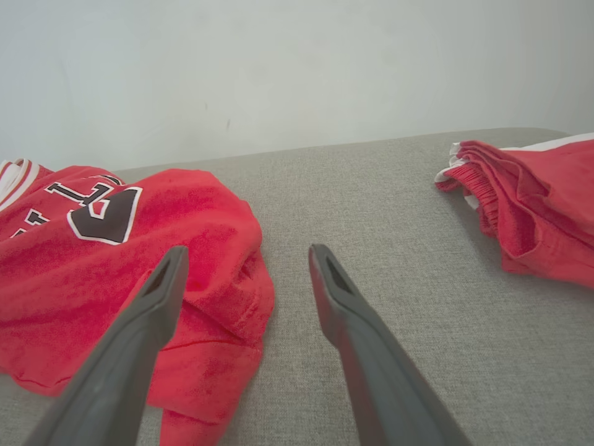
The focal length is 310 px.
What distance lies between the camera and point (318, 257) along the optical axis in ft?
0.34

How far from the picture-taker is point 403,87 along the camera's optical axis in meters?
0.53

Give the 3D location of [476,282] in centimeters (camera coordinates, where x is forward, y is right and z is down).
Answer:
(20.2, 11.2, 3.8)

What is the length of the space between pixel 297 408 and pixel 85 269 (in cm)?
16.3

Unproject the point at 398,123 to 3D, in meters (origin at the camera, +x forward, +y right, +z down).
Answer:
(0.556, 0.170, -0.169)

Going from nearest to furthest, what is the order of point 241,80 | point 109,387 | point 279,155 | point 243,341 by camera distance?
1. point 109,387
2. point 243,341
3. point 279,155
4. point 241,80

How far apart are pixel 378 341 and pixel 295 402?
0.10m

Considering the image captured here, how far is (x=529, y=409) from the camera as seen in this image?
0.14 meters

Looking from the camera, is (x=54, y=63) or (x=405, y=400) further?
(x=54, y=63)

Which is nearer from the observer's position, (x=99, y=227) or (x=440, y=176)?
(x=99, y=227)

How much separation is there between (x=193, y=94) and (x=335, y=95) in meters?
0.24

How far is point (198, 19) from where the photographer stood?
458 mm

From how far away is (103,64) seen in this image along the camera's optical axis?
48.3 cm

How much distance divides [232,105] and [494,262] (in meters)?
0.46

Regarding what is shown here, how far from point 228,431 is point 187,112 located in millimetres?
519

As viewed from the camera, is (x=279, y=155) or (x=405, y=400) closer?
(x=405, y=400)

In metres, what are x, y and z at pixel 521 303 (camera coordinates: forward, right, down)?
(0.189, 0.131, 0.047)

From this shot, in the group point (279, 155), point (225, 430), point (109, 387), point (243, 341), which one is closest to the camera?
point (109, 387)

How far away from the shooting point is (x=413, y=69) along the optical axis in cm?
51.1

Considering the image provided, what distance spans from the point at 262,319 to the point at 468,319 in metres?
0.12

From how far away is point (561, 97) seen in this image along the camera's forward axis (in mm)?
538

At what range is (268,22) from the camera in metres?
0.47

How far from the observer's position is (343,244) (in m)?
0.23
